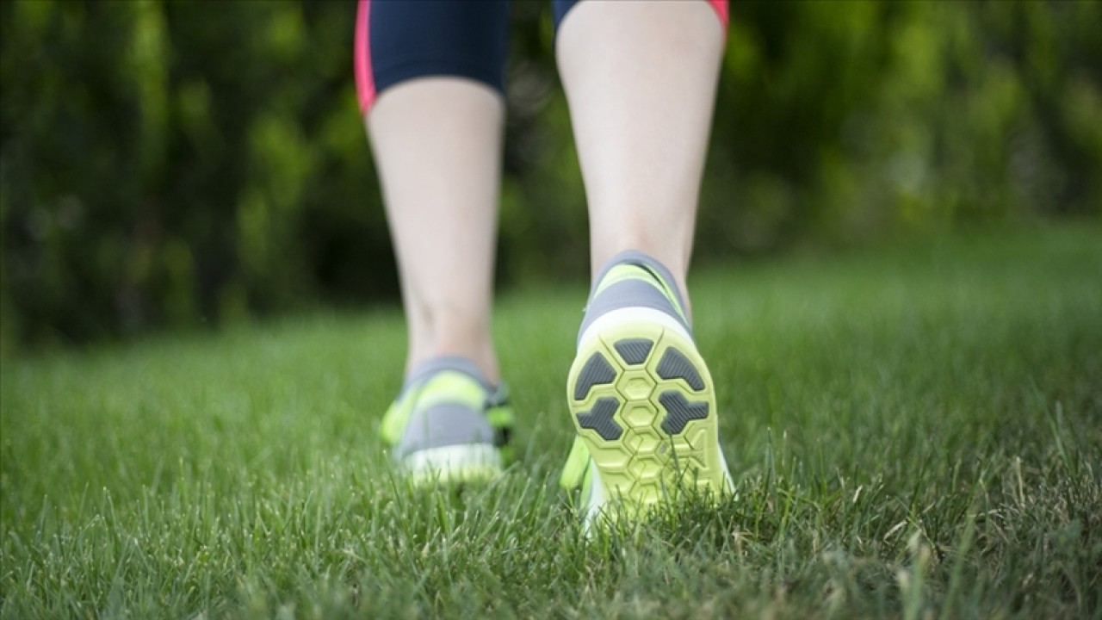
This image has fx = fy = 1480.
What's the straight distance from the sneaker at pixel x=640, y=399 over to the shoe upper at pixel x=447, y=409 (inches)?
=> about 10.5 in
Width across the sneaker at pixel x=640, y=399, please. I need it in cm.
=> about 8.7 cm
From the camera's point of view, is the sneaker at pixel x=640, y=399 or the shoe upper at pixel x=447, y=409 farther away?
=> the shoe upper
